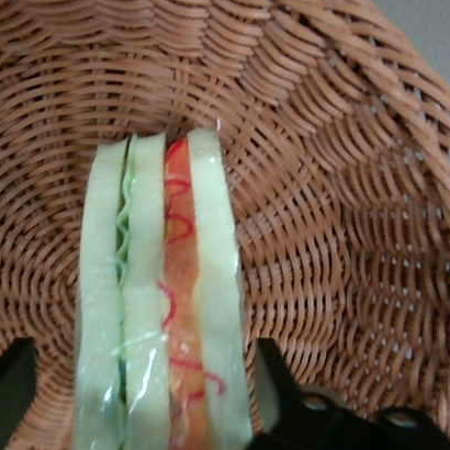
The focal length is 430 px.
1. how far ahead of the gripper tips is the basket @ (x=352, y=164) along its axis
12 mm
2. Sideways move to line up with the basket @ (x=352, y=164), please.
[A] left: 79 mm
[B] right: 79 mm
[B]
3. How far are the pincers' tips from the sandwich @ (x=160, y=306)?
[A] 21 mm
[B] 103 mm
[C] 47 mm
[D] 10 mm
[C]
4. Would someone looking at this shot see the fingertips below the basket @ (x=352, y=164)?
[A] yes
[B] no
[A]
